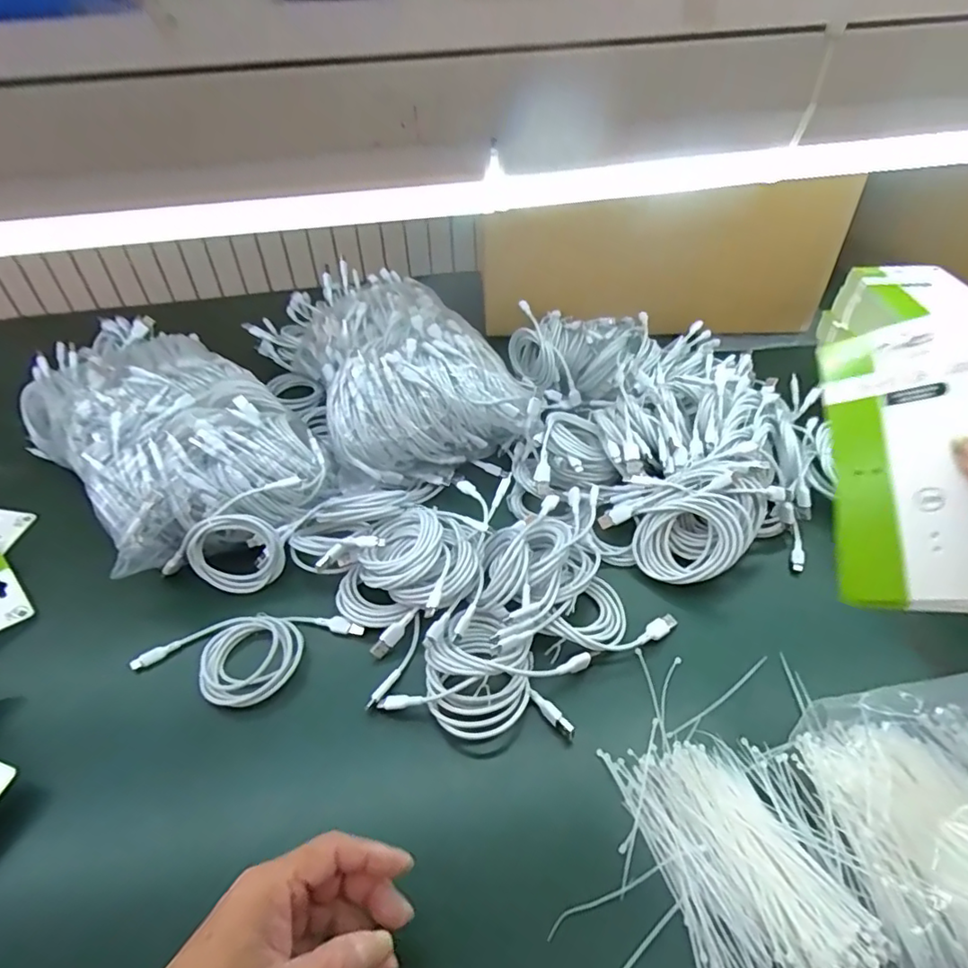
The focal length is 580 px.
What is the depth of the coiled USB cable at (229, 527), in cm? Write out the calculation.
Edges: (164, 567), (284, 567)
Physical size ≈ 11.8 cm
Apparent size = 284 - 164 = 120 px
Depth = focal length · physical size / apparent size = 580 · 11.8 / 120 = 57.0 cm
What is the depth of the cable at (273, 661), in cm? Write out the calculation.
Edges: (129, 667), (364, 628)
Physical size ≈ 20.8 cm
Apparent size = √((364 - 129)² + (667 - 628)²) = 238 px
Depth = focal length · physical size / apparent size = 580 · 20.8 / 238 = 50.7 cm
